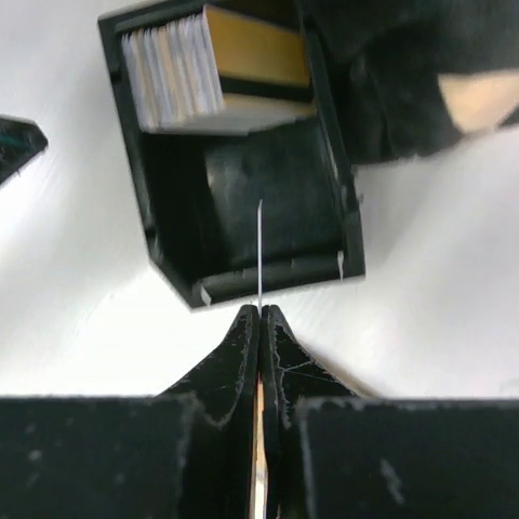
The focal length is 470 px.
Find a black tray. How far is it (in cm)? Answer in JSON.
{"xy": [204, 175], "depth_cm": 33.5}
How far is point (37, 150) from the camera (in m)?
0.202
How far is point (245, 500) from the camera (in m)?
0.064
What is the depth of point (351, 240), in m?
0.266
